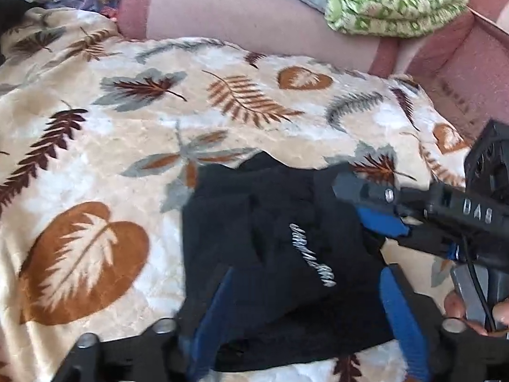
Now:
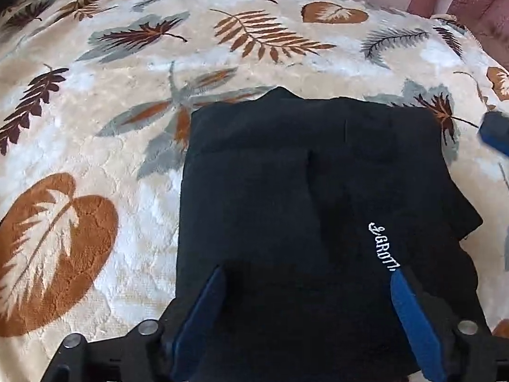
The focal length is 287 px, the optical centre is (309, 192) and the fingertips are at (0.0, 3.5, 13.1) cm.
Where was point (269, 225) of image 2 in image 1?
[263, 246]
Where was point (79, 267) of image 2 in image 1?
[120, 273]
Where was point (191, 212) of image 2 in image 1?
[201, 240]
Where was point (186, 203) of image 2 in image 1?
[198, 233]
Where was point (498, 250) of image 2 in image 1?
[425, 272]
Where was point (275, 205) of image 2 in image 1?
[266, 235]
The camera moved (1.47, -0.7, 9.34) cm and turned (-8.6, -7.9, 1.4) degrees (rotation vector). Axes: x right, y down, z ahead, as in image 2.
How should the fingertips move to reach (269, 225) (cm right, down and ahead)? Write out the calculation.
Same point in image 1: (263, 246)
Lens distortion: small
Without the rotation = (263, 246) rotated by (8.6, 7.9, -1.4) degrees = (304, 202)
Shift in x = 304 − 269 = 35 px
Pixels from centre = 304 − 309 = -5 px
Depth = (focal length × move right − pixels from centre × move ahead) / shift = (287 × 1.47 − (-5) × 9.34) / 35 = (421.89 − (-46.7)) / 35 = 468.59 / 35 = 13.4 cm
Right of the camera = (x − centre x) × depth / focal length = (269 − 309) × 13.4 / 287 = -1.9 cm
Down from the camera = (y − centre y) × depth / focal length = (225 − 192) × 13.4 / 287 = 1.5 cm
From the fingertips = (right, down, depth) − fingertips = (-1.9, 1.5, 13.4) − (0.0, 3.5, 13.1) = (-1.9, -2.0, 0.3) cm
Between the fingers? maybe
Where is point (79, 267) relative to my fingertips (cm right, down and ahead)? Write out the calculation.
Same point in image 1: (120, 273)
Lens distortion: too large to triangulate
Depth by eye ≈ 13.1 cm
Right of the camera ≈ -14.4 cm
Down from the camera ≈ 4.7 cm
From the fingertips = (right, down, depth) − fingertips = (-14.4, 4.7, 13.1) − (0.0, 3.5, 13.1) = (-14.4, 1.2, 0.0) cm
Between the fingers? no
